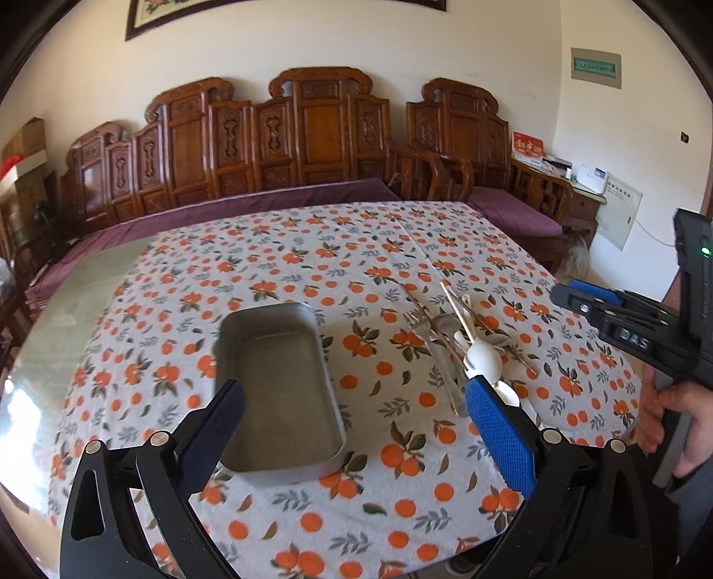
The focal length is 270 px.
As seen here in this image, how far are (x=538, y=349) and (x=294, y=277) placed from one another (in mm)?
434

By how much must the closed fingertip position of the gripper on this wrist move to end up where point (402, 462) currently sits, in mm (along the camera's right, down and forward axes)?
(48, 129, 114)

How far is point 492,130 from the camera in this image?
1279mm

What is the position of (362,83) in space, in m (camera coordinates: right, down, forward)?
(0.036, -1.115, 1.063)

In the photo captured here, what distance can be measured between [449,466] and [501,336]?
0.222 m

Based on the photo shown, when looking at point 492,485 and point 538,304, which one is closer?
point 492,485

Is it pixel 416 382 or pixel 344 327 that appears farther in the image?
pixel 344 327

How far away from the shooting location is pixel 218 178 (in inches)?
45.64

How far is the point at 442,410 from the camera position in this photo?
0.954ft

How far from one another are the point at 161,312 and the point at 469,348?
1.662 feet

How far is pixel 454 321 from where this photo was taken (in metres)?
0.400

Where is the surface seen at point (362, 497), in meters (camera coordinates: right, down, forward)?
(0.006, 0.187, 0.216)

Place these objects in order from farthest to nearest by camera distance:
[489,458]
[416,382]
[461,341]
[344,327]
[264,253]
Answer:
[264,253] → [344,327] → [461,341] → [416,382] → [489,458]

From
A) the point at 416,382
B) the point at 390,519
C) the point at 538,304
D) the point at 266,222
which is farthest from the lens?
the point at 266,222

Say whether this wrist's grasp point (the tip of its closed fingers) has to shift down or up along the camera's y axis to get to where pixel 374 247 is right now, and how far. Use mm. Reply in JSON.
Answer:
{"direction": "up", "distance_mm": 152}

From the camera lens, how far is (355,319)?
404 mm

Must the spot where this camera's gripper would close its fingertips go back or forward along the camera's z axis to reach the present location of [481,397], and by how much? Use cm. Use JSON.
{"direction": "back", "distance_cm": 3.1}

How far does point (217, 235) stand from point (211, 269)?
0.545ft

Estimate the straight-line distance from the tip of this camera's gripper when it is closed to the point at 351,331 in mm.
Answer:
255

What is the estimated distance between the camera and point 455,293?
0.457m

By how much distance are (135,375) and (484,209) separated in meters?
1.244

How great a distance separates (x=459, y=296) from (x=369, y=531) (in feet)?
1.239

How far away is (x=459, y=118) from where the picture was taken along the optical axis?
1230 millimetres

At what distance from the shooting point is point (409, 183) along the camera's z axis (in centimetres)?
106.6

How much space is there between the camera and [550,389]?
0.301 m

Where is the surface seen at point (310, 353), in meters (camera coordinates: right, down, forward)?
(-0.059, 0.066, 0.350)

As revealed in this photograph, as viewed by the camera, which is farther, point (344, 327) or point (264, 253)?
point (264, 253)
